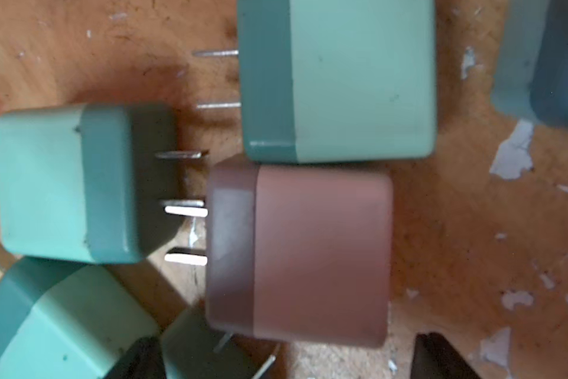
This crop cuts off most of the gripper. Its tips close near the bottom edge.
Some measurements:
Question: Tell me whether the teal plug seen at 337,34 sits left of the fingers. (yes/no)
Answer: no

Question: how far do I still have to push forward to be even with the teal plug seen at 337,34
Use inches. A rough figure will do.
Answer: 1 in ahead.

